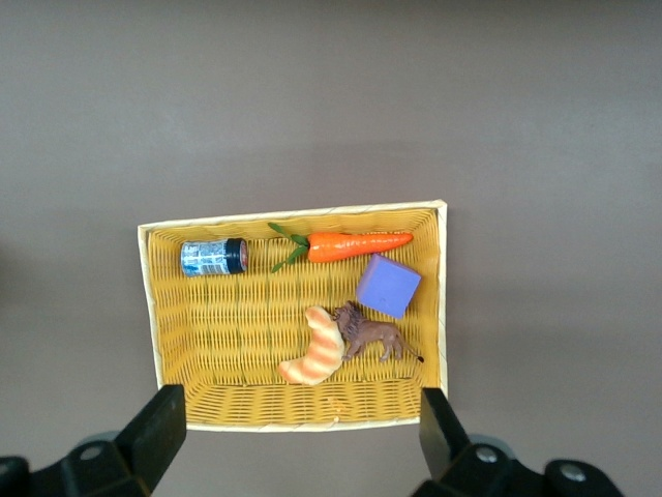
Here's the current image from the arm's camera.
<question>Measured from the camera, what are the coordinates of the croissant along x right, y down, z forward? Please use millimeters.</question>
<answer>(-34, 166, 553)</answer>
